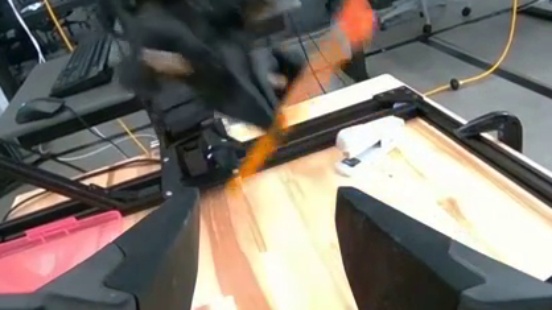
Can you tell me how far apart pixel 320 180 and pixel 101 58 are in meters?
0.79

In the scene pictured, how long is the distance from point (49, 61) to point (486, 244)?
1.39 m

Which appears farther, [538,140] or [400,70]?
[400,70]

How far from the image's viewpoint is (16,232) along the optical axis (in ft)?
2.16

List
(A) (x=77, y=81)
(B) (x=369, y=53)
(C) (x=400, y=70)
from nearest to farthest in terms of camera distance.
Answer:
(A) (x=77, y=81) → (C) (x=400, y=70) → (B) (x=369, y=53)

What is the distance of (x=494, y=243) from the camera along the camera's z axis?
0.48 m

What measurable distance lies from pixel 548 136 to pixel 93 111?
198.1 cm

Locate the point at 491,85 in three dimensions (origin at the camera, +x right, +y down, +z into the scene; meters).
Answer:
(1.223, -0.404, 2.553)

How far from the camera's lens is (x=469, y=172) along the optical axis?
0.58 m

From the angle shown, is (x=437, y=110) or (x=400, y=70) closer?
(x=437, y=110)

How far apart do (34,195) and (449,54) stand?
2.91 meters

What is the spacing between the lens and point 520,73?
259.2 centimetres

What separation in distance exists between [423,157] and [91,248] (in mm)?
491

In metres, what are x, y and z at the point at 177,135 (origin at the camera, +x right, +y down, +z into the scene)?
(-0.147, -0.030, 0.626)

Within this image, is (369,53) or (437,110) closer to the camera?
(437,110)

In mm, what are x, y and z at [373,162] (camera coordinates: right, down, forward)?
(138, 10, 641)

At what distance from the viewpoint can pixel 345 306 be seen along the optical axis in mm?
448

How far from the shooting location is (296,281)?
1.597 ft

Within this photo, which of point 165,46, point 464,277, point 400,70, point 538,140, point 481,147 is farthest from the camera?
point 400,70

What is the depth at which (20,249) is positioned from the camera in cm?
62.8

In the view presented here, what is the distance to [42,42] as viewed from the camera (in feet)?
10.68

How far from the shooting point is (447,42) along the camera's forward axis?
322.3cm

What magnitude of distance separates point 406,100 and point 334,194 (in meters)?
0.24
